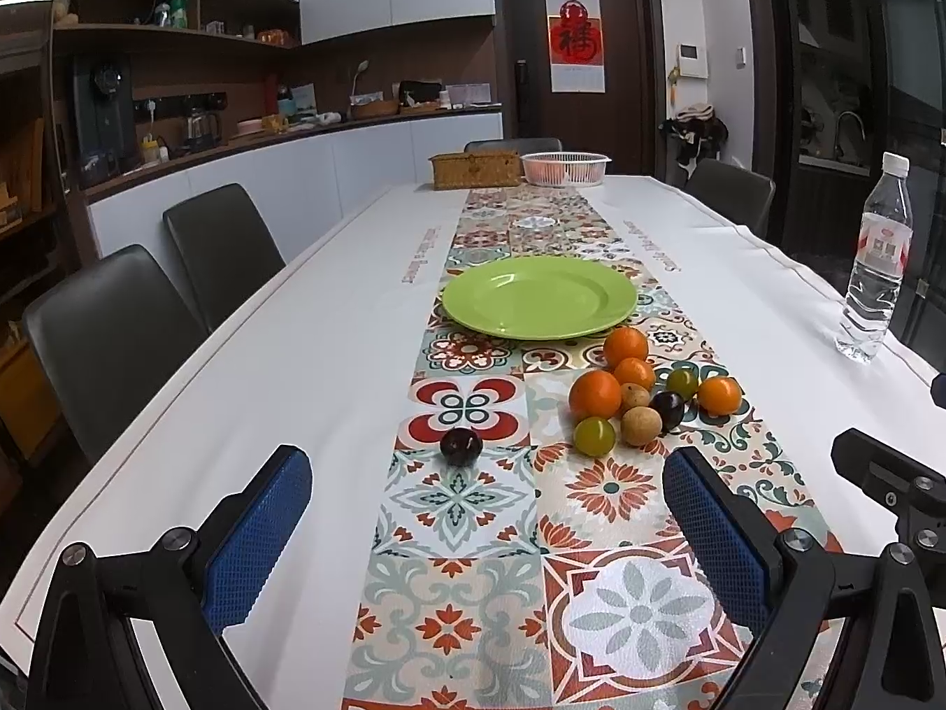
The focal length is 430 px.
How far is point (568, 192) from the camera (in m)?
1.08
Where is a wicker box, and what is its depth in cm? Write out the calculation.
Location: (463, 168)
Opposite edges: (433, 171), (520, 167)
Apparent size = sqrt((520 - 433)**2 + (171 - 167)**2) = 87 px
Real size ~ 25.2 cm
Depth = focal length * real size / apparent size = 430 * 25.2 / 87 = 124.6 cm
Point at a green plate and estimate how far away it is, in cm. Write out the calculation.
Location: (525, 298)
Opposite edges: (442, 297), (636, 297)
Apparent size = 636 - 442 = 194 px
Real size ~ 21.8 cm
Depth = focal length * real size / apparent size = 430 * 21.8 / 194 = 48.3 cm
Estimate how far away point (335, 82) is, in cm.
208.5
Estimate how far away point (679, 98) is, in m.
2.11
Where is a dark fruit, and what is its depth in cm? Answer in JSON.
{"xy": [459, 443], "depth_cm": 28.0}
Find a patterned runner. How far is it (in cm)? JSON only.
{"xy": [540, 611], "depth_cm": 18.6}
